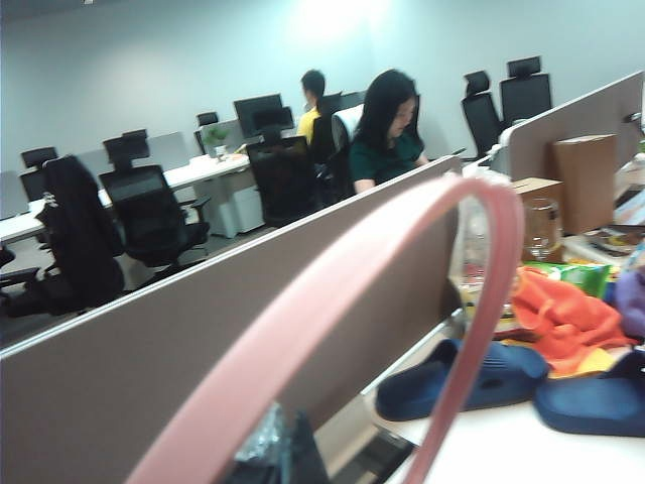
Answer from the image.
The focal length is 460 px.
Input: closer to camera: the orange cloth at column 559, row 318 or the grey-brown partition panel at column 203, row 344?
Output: grey-brown partition panel
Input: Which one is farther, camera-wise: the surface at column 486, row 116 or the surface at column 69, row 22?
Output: surface at column 69, row 22
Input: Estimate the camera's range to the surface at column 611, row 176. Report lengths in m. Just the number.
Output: 1.21
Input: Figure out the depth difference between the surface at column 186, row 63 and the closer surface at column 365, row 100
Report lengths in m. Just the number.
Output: 3.33
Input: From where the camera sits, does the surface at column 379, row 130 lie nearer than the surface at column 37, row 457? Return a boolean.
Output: false
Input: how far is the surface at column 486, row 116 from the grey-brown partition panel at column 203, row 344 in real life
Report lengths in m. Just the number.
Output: 3.41
